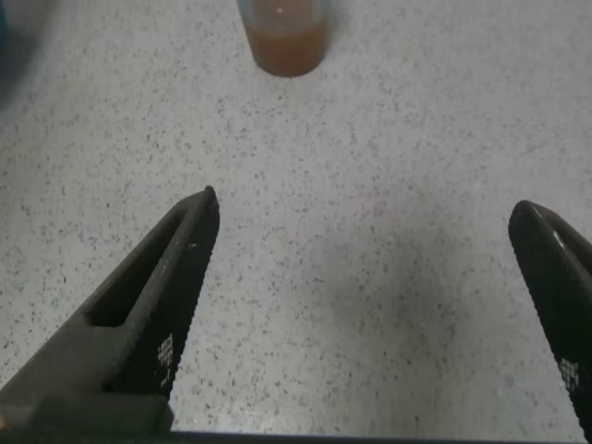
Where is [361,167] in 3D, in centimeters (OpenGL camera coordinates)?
(5.7, 4.7, -34.1)

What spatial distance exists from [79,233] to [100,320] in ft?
0.93

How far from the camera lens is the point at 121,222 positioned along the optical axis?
0.33 meters

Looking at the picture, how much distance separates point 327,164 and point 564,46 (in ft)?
0.91

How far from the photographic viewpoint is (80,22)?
41.8 centimetres

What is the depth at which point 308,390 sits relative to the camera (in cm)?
27.8

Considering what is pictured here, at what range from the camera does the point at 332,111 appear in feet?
1.19

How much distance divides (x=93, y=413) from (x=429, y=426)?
0.853 feet

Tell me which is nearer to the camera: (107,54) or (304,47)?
(304,47)

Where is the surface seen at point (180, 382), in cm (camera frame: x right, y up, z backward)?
(-8.0, -11.3, -28.5)

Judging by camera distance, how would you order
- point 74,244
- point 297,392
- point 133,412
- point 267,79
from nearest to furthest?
1. point 133,412
2. point 297,392
3. point 74,244
4. point 267,79

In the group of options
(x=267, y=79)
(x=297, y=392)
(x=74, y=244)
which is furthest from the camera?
(x=267, y=79)

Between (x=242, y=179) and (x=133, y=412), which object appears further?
(x=242, y=179)

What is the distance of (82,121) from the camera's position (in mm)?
373

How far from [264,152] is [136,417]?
302 mm

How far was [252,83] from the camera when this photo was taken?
380 millimetres

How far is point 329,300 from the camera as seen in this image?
30.0 cm

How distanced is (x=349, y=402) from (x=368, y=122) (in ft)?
0.76

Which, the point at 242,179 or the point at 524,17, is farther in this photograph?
the point at 524,17

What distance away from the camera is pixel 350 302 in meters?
0.30

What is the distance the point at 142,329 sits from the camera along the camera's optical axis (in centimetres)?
7.9

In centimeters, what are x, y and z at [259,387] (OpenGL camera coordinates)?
(-2.5, -11.6, -28.1)

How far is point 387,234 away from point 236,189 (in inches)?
5.14
